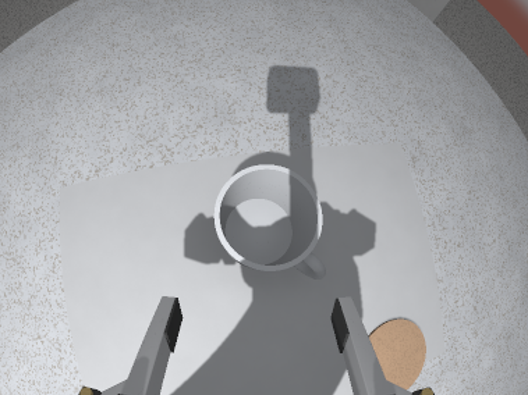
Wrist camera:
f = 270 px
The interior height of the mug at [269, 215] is 6.6 centimeters.
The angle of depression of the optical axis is 71°.
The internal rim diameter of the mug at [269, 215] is 7.6 centimeters.
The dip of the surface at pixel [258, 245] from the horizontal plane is 0°.
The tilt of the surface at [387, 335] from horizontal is 0°.
